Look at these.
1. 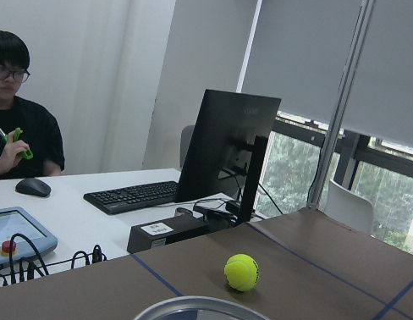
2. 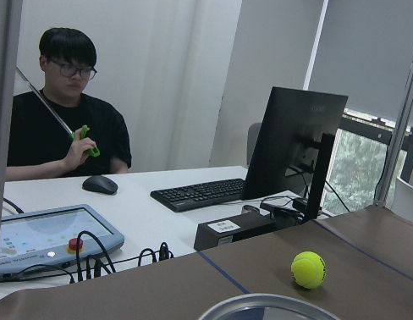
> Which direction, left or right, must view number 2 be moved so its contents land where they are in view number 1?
Left.
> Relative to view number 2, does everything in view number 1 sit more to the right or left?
Left.
